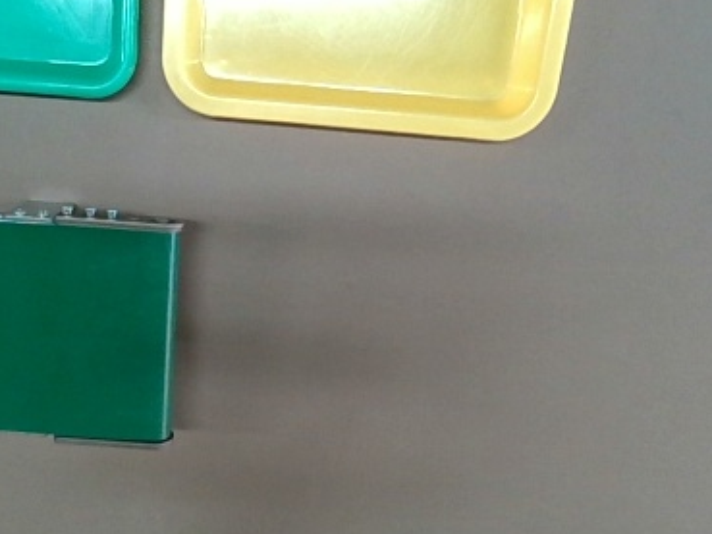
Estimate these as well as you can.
Does the spot at pixel (552,64) appear deeper in the image than the spot at pixel (597,349)? Answer yes or no. no
camera to the spot at pixel (232,66) distance pls 51.8 cm
At what distance from the camera does the spot at pixel (666,388) appear? 62.2 cm
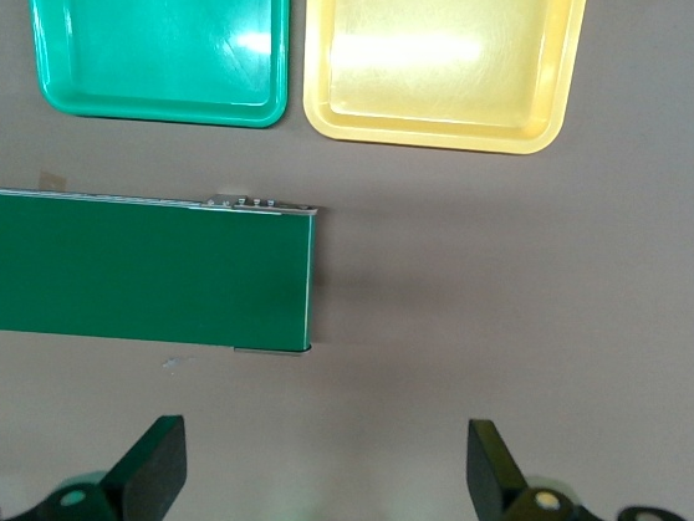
camera to the spot at pixel (115,299) distance pls 51.1 cm
At what distance from the camera does the spot at pixel (353,20) appear? 48.3 cm
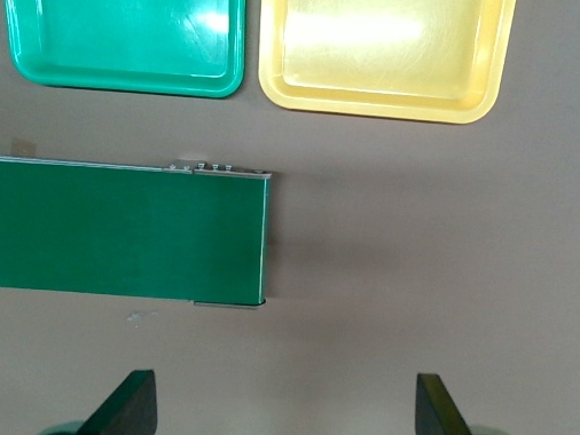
camera to the spot at pixel (227,313) distance pls 60.4 cm
At what distance from the camera does the spot at pixel (222,425) appear? 65.8 cm
